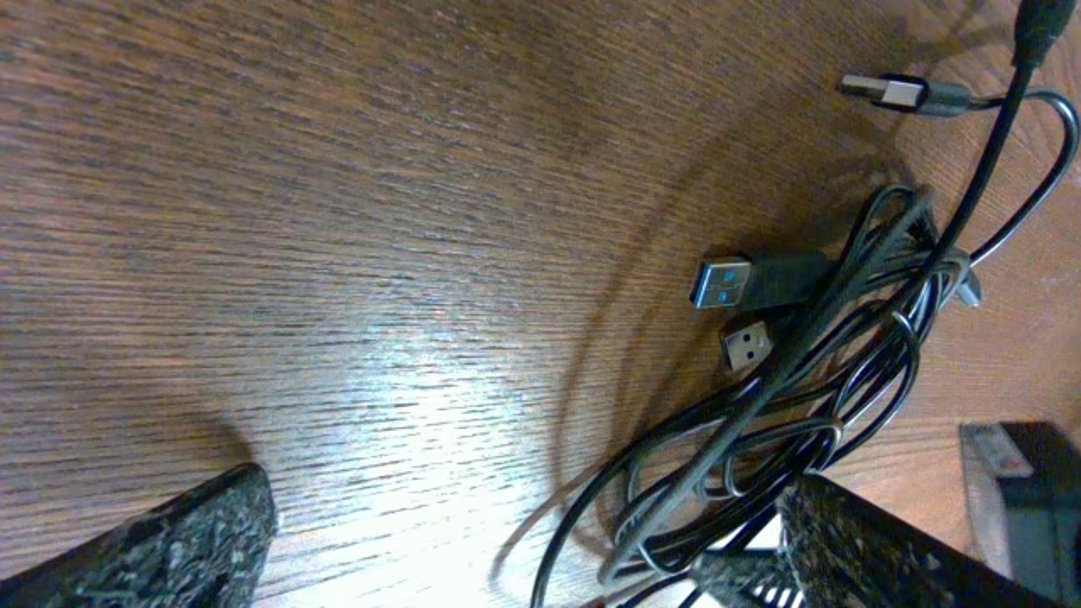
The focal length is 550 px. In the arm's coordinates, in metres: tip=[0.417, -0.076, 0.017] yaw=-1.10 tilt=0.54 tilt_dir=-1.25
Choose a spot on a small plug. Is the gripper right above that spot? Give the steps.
Small plug: pixel (906, 93)
Where the gripper would land: (466, 401)
Error right in the image ≈ 0.125 m
Error up in the image ≈ 0.053 m
Image right, in the arm's axes = (cos(yaw), sin(yaw)) = (cos(-1.10), sin(-1.10)) = (0.454, -0.891)
Image up, in the arm's axes = (-sin(yaw), cos(yaw)) = (0.891, 0.454)
Move = error right × image right + error up × image up = 0.125 × (0.454, -0.891) + 0.053 × (0.891, 0.454) = (0.104, -0.087) m
New position = tip + move = (0.417, -0.076) + (0.104, -0.087) = (0.521, -0.163) m
Length of the move = √(0.104² + (-0.087)²) = 0.136 m
Lined up (within 0.02 m)? 0.136 ≥ 0.02, so no
